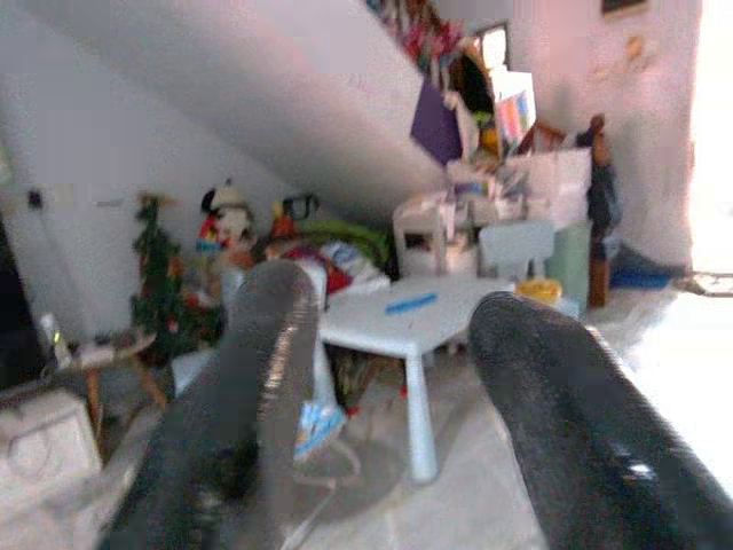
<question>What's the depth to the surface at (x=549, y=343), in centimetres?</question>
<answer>I'd estimate 7.7 cm.</answer>
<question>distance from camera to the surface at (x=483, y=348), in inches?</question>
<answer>It's roughly 3.8 in from the lens.</answer>
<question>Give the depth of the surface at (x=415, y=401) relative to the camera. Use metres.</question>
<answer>It's about 1.150 m away.</answer>
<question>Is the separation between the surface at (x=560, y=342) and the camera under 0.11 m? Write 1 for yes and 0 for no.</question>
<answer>1</answer>
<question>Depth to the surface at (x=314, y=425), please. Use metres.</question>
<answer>Around 1.025 m.</answer>
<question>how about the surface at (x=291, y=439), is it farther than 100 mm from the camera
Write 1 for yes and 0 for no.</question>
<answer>0</answer>
